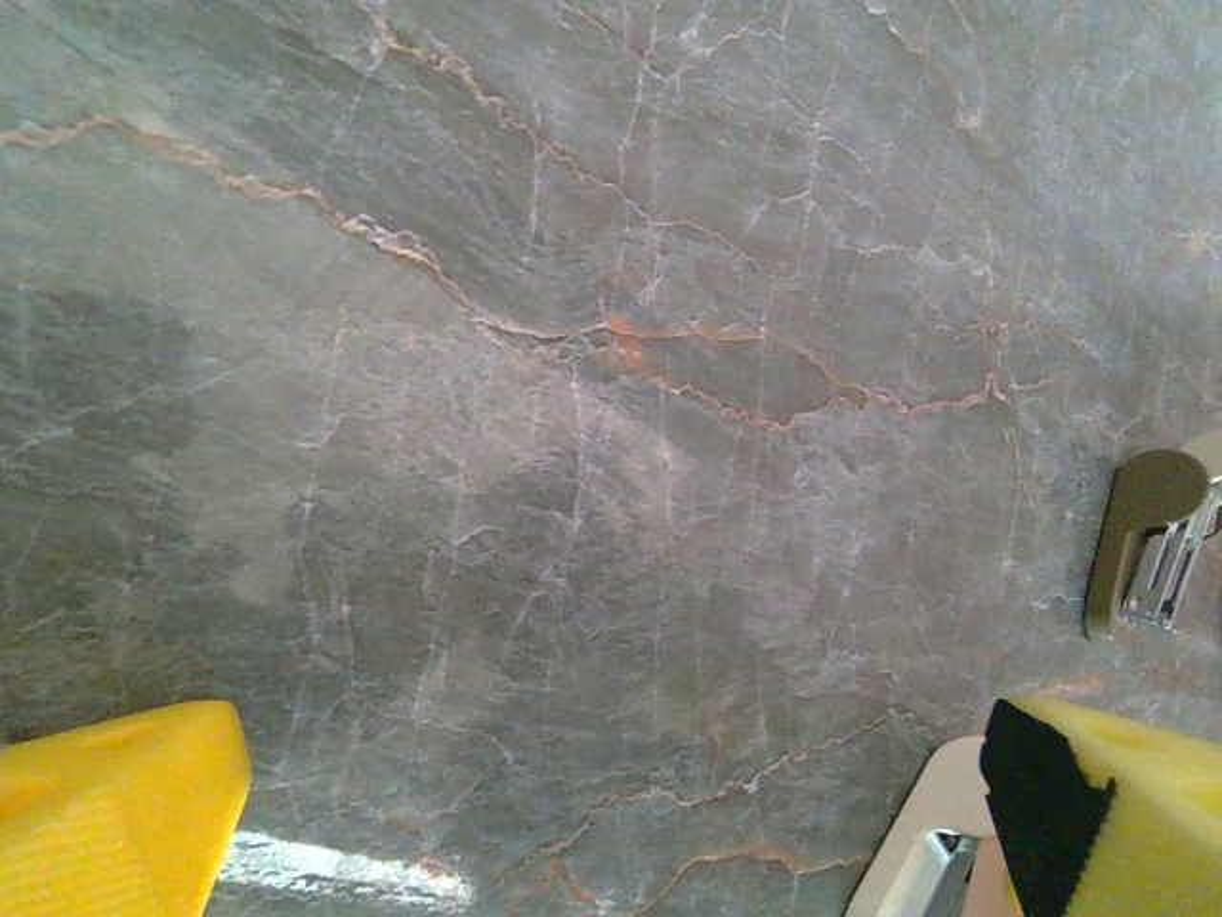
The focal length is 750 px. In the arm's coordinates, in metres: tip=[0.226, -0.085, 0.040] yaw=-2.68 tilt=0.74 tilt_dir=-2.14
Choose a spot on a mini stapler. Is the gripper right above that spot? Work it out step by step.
Mini stapler: at (1165, 505)
Going straight down, the gripper lands at: (488, 665)
Offset right in the picture ≈ 0.232 m
Offset up in the picture ≈ 0.003 m
Picture right, in the arm's axes = (cos(yaw), sin(yaw)) = (cos(-2.68), sin(-2.68)) = (-0.895, -0.445)
Picture up, in the arm's axes = (-sin(yaw), cos(yaw)) = (0.445, -0.895)
Move = offset right × picture right + offset up × picture up = 0.232 × (-0.895, -0.445) + 0.003 × (0.445, -0.895) = (-0.206, -0.106) m
Target = tip + move = (0.226, -0.085) + (-0.206, -0.106) = (0.020, -0.191) m
Length of the move = √((-0.206)² + (-0.106)²) = 0.232 m
Lined up (within 0.02 m)? 0.232 ≥ 0.02, so no
